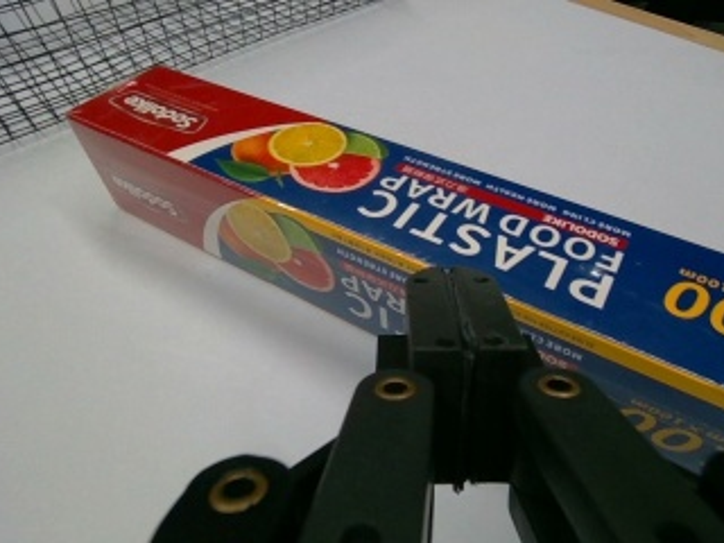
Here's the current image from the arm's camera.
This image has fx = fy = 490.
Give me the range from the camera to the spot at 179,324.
21.0 cm
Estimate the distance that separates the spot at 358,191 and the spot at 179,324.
9.5 cm
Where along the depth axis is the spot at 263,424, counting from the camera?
17.8 cm
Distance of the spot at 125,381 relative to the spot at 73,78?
25.5 cm
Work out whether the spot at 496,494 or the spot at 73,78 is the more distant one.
the spot at 73,78
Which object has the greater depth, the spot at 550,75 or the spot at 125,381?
the spot at 550,75
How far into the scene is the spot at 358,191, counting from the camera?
17.6 cm
